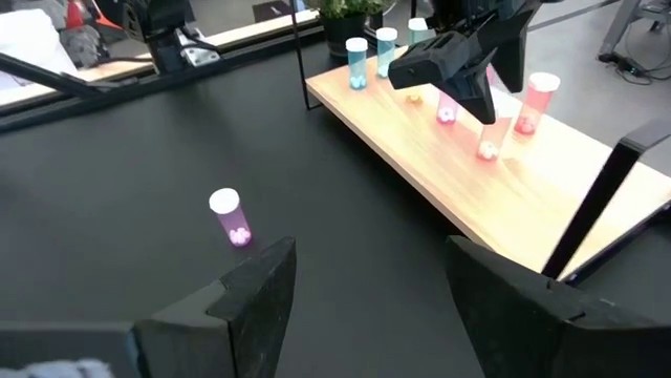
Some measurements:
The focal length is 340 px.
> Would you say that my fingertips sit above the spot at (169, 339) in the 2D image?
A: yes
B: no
A
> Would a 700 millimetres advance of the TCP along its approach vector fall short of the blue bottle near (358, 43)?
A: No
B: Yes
A
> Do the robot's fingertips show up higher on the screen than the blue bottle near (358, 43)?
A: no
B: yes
A
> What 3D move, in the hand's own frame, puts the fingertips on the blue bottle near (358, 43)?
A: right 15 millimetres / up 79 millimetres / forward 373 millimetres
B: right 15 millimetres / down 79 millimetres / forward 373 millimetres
A
